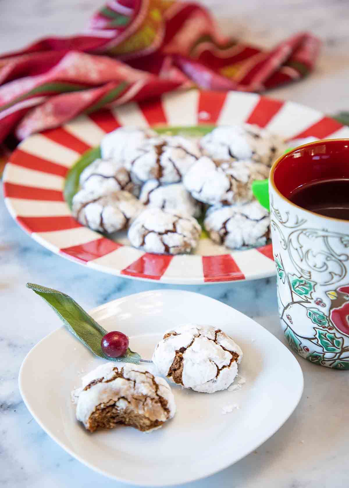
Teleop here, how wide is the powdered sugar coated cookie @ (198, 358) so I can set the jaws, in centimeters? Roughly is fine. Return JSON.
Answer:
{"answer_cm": 5}
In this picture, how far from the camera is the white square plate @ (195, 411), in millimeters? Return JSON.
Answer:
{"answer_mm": 450}
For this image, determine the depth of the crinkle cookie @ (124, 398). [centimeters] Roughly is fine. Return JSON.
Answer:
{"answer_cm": 44}
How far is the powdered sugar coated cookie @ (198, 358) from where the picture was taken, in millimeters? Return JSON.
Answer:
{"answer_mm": 455}
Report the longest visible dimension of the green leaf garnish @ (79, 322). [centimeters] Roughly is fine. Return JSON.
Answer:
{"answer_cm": 8}
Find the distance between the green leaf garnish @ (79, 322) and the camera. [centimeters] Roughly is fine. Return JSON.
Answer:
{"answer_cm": 49}
